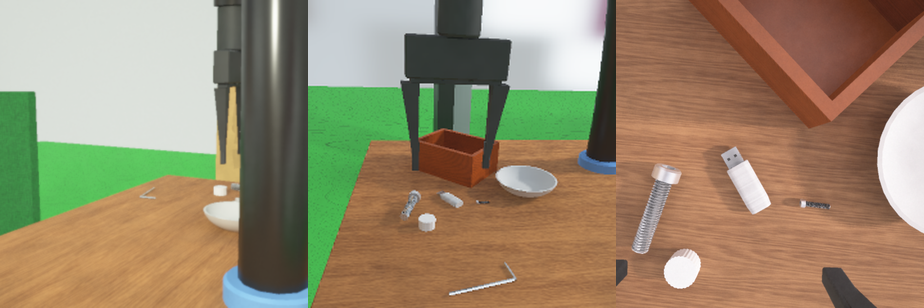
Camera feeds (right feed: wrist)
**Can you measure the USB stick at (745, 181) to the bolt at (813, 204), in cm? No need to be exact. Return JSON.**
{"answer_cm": 5}

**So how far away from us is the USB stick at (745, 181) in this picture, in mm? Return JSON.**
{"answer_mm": 183}

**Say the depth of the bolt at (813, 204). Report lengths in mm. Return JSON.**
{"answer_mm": 190}

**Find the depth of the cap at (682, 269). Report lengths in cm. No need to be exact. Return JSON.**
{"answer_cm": 18}

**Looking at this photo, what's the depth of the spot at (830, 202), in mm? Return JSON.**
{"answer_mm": 196}

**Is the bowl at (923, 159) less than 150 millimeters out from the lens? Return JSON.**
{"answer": false}

